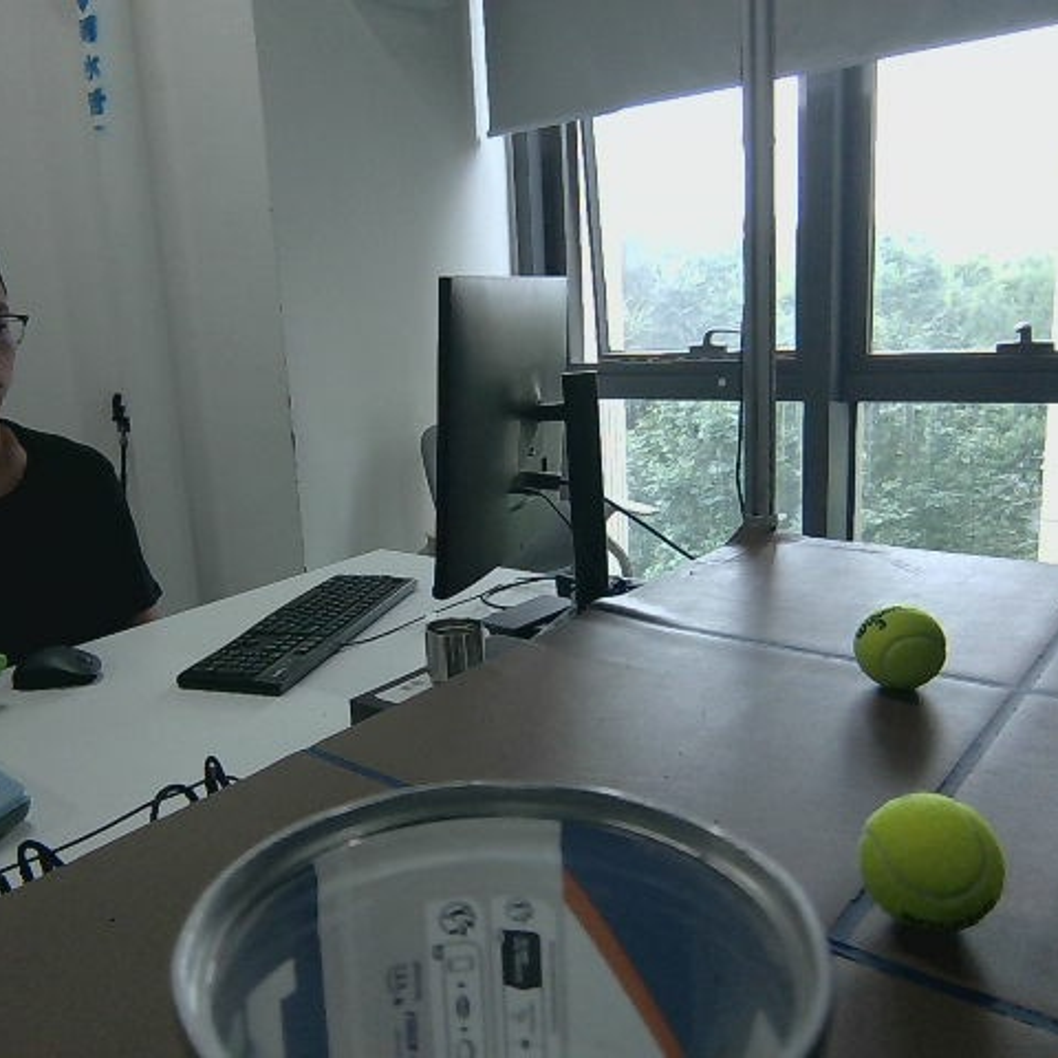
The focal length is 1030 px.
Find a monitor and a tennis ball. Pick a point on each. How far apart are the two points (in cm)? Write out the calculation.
Monitor: at (505, 512), depth ≈ 118.0 cm
Tennis ball: at (931, 854), depth ≈ 50.0 cm
Offset across the image ≈ 23.4 cm
Depth offset = 118.0 − 50.0 = 68.0 cm
Distance = √(offset across the image² + depth offset²) = √(23.4² + 68.0²) = 71.9 cm
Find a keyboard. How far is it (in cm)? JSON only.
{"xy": [265, 660], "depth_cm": 124.7}
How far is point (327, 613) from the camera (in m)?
1.413
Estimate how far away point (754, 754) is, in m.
0.729
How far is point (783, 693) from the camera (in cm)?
83.2
